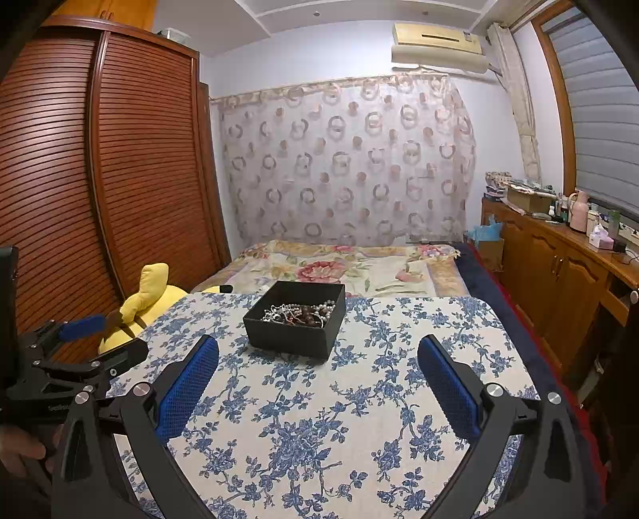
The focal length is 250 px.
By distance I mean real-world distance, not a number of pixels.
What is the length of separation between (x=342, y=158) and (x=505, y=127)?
5.343ft

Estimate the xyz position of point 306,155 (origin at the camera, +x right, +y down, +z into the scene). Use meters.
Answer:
(-0.104, -1.009, 2.005)

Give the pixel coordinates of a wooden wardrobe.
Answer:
(100, 160)

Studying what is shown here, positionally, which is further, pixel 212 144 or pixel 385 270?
pixel 212 144

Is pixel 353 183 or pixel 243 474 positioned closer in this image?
pixel 243 474

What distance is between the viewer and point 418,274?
1127 mm

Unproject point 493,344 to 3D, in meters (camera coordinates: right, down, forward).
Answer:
(0.269, 0.116, 0.297)

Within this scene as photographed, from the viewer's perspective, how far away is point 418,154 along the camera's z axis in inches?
71.04

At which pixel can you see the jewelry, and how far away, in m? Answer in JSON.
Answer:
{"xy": [298, 313], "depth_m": 0.426}

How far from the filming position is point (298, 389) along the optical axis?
287 millimetres

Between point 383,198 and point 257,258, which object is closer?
point 257,258

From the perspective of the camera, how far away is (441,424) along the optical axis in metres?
0.207

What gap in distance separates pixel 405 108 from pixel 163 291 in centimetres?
213.9

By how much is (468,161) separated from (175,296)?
2.275 meters

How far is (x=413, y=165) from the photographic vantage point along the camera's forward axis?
1.856 metres

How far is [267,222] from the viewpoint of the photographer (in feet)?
7.631

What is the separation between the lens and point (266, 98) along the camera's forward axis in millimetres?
1832

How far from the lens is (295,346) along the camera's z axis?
33.9 centimetres

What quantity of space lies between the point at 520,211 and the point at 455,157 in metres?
0.767
